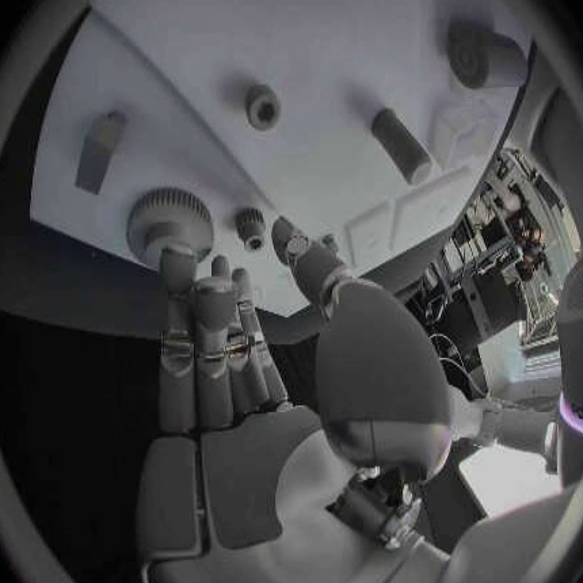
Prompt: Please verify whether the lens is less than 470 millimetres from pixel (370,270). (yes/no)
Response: yes

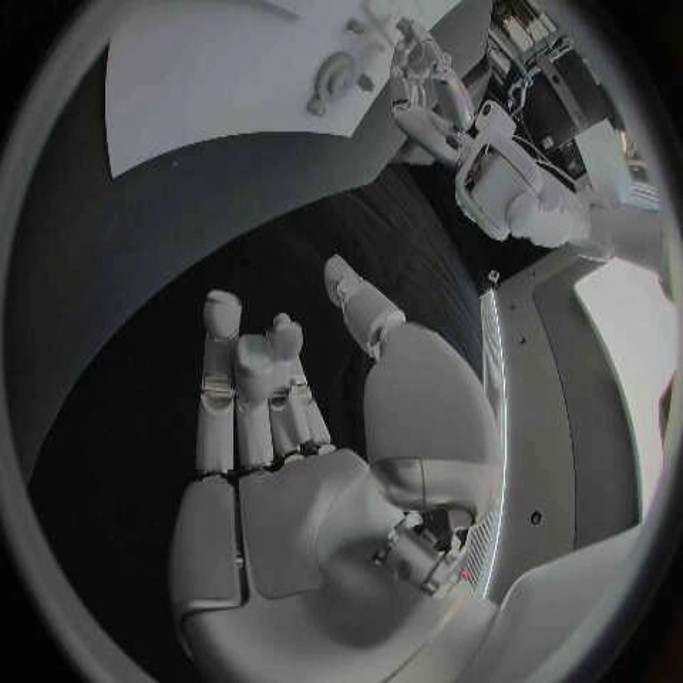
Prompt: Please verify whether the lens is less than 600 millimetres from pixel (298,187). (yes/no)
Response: yes

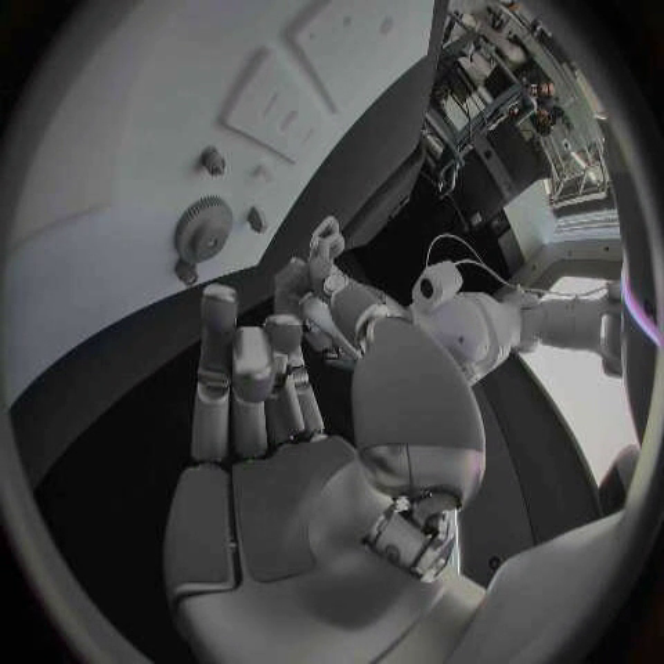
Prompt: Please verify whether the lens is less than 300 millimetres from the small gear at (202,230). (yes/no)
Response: yes

